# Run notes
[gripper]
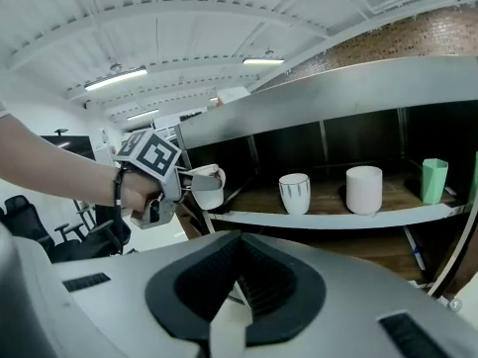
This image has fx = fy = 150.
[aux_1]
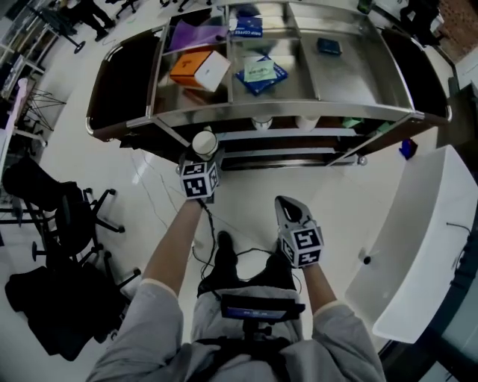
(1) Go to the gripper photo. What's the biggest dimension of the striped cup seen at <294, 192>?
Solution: 109 mm
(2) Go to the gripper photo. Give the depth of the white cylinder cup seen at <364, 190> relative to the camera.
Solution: 269 mm
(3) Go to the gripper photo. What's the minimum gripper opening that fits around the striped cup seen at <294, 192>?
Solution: 73 mm
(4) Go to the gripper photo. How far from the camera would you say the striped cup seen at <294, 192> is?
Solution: 339 mm
